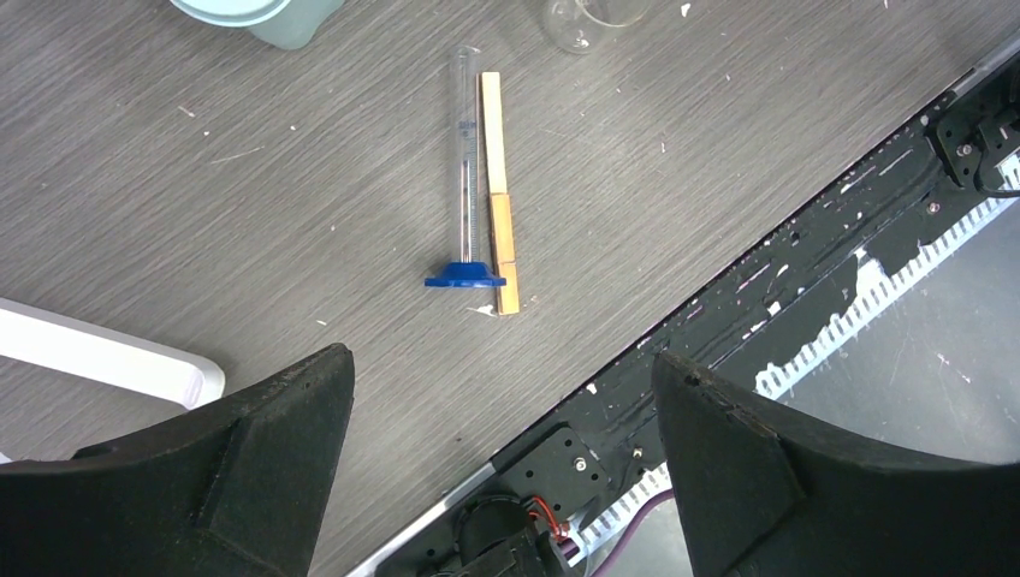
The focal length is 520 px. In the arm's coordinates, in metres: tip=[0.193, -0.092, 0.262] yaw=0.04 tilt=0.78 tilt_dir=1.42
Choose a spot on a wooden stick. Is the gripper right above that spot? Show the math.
Wooden stick: at (504, 255)
Spot straight below the gripper: (449, 287)
Error right in the picture ~ 0.043 m
Error up in the picture ~ 0.019 m
Picture right, in the arm's axes = (cos(yaw), sin(yaw)) = (cos(0.04), sin(0.04)) = (0.999, 0.040)
Picture up, in the arm's axes = (-sin(yaw), cos(yaw)) = (-0.040, 0.999)
Move = error right * picture right + error up * picture up = 0.043 * (0.999, 0.040) + 0.019 * (-0.040, 0.999) = (0.042, 0.021) m
New position = tip + move = (0.193, -0.092) + (0.042, 0.021) = (0.235, -0.071) m
Length of the move = sqrt(0.042**2 + 0.021**2) = 0.047 m
Lined up (within 0.02 m)? 0.047 >= 0.02, so no
